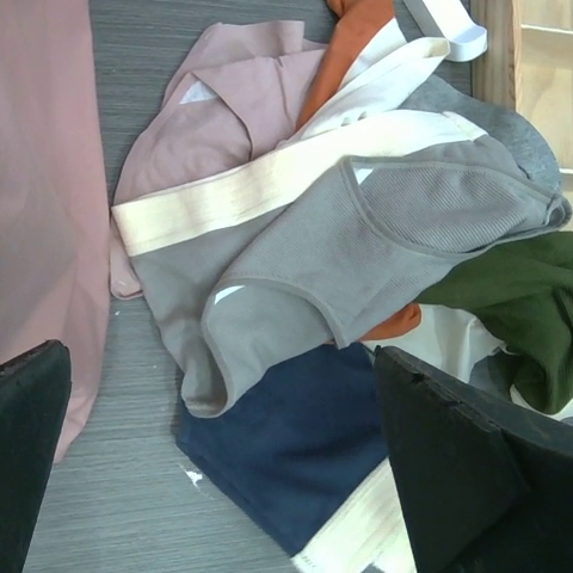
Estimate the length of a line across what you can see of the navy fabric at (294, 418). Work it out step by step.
Real size ≈ 14.4 cm
Edges: (225, 493), (362, 346)
Size in pixels = √((362 - 225)² + (493 - 346)²) = 201 px
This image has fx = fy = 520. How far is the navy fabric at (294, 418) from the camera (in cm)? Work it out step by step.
Depth = focal length · real size / size in pixels = 520 · 14.4 / 201 = 37.3 cm
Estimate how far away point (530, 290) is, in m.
0.346
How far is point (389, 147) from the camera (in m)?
0.349
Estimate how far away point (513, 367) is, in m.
0.417
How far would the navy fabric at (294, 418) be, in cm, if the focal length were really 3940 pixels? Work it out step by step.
Depth = focal length · real size / size in pixels = 3940 · 14.4 / 201 = 282.3 cm
